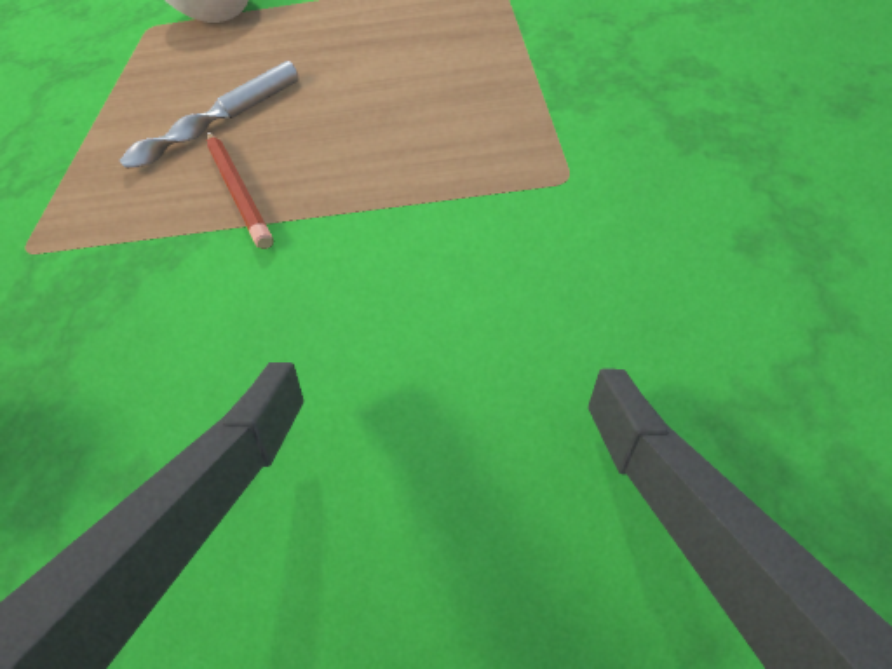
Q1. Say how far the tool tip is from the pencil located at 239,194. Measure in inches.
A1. Close to 6.1 inches.

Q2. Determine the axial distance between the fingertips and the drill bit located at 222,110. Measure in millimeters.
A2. Still 167 millimeters.

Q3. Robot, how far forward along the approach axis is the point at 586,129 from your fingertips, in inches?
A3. Close to 5.3 inches.

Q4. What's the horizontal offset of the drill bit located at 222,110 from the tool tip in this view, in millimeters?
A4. Maybe 144 millimeters to the left.

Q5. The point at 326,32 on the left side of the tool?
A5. yes

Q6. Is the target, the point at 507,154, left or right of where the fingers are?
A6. For the point at 507,154, it's right.

